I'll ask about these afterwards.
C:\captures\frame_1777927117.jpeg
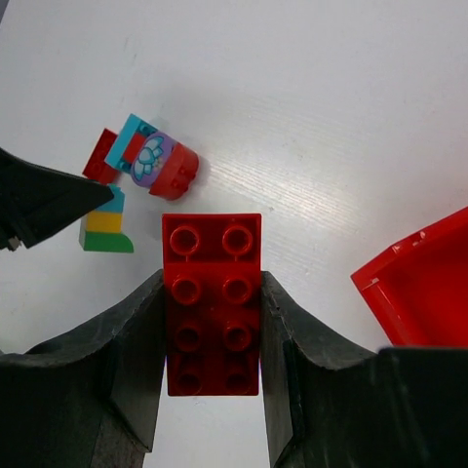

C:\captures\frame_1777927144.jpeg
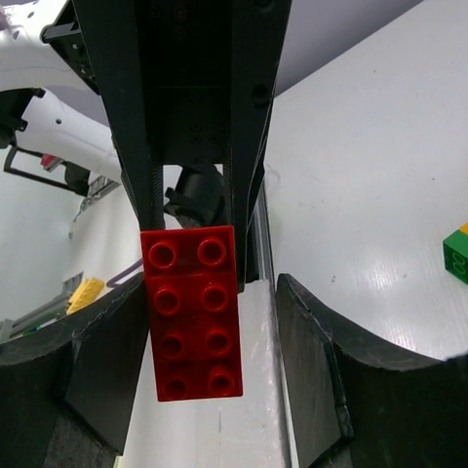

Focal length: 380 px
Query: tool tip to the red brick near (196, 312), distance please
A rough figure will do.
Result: 0.02 metres.
